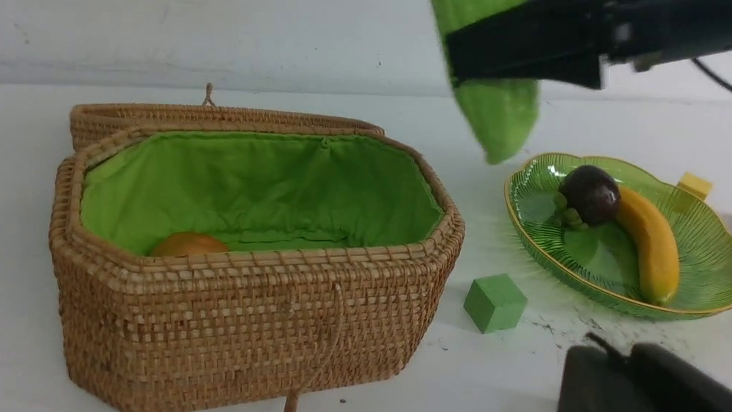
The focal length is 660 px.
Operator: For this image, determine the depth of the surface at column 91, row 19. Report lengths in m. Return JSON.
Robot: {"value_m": 0.723}
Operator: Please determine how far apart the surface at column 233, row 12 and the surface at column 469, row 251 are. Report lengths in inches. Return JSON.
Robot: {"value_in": 15.2}
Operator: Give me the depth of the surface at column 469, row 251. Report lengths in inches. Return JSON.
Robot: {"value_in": 26.0}
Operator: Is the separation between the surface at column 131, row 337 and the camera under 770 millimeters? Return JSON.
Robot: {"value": true}
